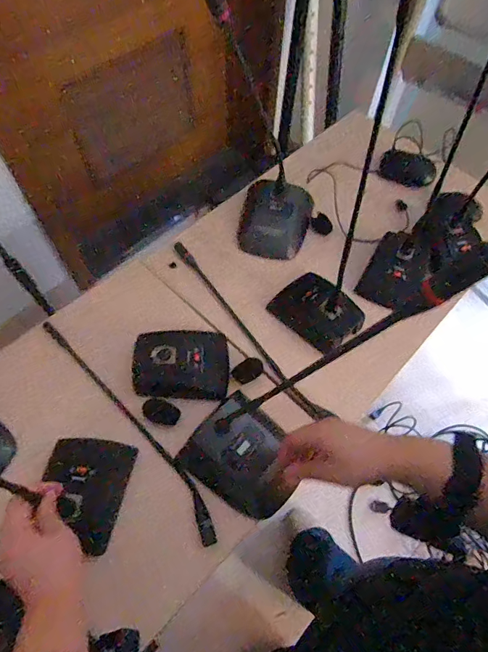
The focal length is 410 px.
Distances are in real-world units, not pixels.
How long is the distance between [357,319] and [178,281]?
30.2 cm

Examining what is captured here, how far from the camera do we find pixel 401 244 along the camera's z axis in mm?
692

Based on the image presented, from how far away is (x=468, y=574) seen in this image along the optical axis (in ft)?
1.216

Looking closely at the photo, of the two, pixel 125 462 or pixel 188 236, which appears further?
pixel 188 236

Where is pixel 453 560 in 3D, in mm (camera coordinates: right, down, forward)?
(203, 227, 380)

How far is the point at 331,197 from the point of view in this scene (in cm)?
74.2

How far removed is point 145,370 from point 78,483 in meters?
0.165

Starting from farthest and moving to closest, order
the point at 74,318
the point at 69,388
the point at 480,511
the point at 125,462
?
the point at 74,318 → the point at 69,388 → the point at 125,462 → the point at 480,511

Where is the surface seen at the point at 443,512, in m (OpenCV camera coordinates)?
(0.197, 0.185, 0.390)

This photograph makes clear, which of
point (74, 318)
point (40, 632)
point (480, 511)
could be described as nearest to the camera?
point (40, 632)

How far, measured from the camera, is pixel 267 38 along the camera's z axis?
30.41 inches

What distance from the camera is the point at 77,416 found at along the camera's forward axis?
0.573m

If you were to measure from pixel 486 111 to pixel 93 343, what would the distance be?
33.02 inches

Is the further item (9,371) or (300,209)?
(300,209)

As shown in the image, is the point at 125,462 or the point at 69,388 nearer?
the point at 125,462

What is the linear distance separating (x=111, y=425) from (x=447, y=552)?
0.432 metres

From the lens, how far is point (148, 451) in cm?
54.6

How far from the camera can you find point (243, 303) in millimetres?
675

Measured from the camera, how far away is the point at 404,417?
48.68 inches

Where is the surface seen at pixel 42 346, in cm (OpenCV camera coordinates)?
(-30.6, 3.2, 62.8)

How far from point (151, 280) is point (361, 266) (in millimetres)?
367

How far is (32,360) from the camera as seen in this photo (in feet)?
2.022

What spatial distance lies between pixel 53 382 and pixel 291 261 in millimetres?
429
